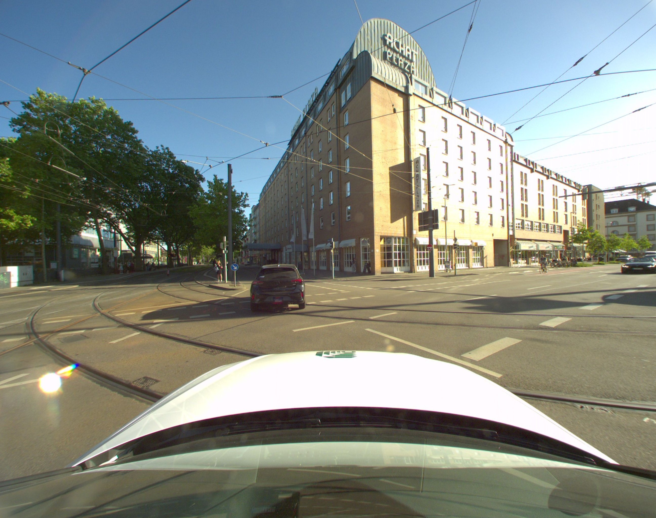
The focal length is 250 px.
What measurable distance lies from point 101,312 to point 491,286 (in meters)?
17.2

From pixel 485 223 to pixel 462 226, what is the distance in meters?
6.04

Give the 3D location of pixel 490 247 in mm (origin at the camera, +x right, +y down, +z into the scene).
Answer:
(22991, -1473, 35750)

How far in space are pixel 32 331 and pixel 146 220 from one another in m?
37.7

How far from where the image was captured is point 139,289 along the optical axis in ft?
54.3

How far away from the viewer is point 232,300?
34.7 feet

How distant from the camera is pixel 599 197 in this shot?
2654 inches

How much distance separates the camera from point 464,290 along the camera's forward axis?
11687mm

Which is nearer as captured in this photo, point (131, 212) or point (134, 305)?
point (134, 305)

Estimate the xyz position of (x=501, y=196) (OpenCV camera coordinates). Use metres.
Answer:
(26.19, -9.36, 37.99)

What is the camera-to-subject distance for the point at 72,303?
11.2 meters

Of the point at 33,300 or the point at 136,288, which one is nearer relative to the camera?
the point at 33,300

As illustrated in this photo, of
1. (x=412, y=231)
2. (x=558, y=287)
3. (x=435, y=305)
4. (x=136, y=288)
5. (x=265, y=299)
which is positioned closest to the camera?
(x=265, y=299)

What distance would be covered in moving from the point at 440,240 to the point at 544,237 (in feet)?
109

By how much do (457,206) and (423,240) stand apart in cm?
884

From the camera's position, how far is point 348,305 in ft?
27.7

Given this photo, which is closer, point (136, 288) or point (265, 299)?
point (265, 299)

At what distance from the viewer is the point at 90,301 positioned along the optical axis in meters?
11.6

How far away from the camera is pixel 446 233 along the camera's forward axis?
90.1 ft

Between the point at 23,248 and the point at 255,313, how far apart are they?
57585mm

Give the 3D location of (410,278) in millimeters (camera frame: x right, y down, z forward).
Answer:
(6349, 1693, 20107)

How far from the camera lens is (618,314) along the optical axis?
610 cm

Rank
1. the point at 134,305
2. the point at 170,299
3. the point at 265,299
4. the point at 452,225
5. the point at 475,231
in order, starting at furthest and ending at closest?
the point at 475,231, the point at 452,225, the point at 170,299, the point at 134,305, the point at 265,299
